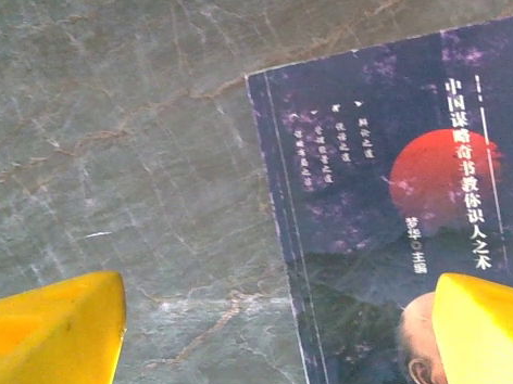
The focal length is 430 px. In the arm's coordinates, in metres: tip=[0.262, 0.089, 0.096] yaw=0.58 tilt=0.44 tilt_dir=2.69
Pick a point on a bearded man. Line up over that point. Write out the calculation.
Bearded man: pixel (422, 337)
Going straight down, the gripper lands at: (323, 213)
Gap right in the image ≈ 0.038 m
Gap up in the image ≈ -0.045 m
Image right, in the arm's axes = (cos(yaw), sin(yaw)) = (cos(0.58), sin(0.58)) = (0.836, 0.548)
Image up, in the arm's axes = (-sin(yaw), cos(yaw)) = (-0.548, 0.836)
Move = gap right · image right + gap up · image up = 0.038 · (0.836, 0.548) + (-0.045) · (-0.548, 0.836) = (0.056, -0.017) m
New position = tip + move = (0.262, 0.089) + (0.056, -0.017) = (0.318, 0.072) m
Length of the move = √(0.056² + (-0.017)²) = 0.059 m
Lined up already (within 0.02 m)? 0.059 ≥ 0.02, so no
